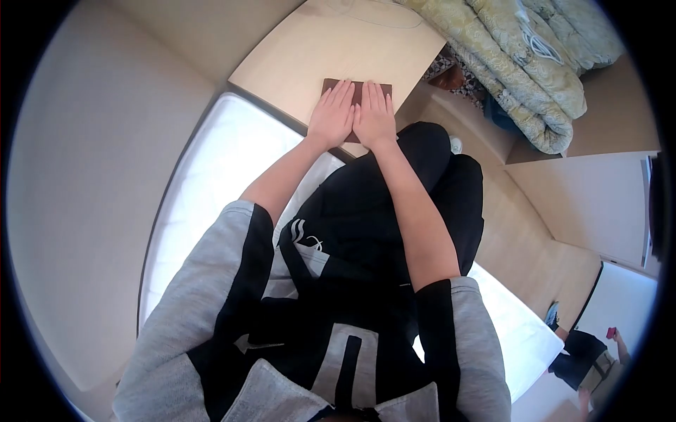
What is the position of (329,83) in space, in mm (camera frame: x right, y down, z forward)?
(-14, -275, 424)

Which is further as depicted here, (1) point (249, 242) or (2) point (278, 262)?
(2) point (278, 262)

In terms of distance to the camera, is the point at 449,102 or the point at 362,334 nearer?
the point at 362,334

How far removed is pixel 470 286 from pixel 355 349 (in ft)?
0.477

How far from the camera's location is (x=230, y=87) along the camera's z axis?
1.489ft

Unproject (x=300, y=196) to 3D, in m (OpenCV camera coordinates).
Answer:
(-0.078, -0.022, 0.464)

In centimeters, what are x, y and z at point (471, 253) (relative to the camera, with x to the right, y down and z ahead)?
(32.0, 10.9, 43.0)

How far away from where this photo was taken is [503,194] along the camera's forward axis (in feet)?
3.079

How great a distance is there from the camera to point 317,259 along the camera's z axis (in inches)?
13.88

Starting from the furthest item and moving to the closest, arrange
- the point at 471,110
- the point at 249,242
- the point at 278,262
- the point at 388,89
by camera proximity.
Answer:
1. the point at 471,110
2. the point at 388,89
3. the point at 278,262
4. the point at 249,242

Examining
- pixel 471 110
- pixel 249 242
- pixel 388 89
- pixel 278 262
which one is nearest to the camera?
pixel 249 242

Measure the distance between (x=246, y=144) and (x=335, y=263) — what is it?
0.325 metres

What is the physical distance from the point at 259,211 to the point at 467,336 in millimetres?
261

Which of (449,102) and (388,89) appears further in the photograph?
(449,102)

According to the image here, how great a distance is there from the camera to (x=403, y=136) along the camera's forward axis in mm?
427

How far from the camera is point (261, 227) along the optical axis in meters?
0.232

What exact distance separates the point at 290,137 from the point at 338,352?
0.416 m

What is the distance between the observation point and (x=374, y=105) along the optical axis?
0.412 meters

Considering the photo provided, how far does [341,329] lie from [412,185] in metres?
0.209

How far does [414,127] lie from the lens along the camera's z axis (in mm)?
418

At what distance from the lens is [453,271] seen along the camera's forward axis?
218mm

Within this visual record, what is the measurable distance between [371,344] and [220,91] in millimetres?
621

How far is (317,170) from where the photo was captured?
18.23 inches
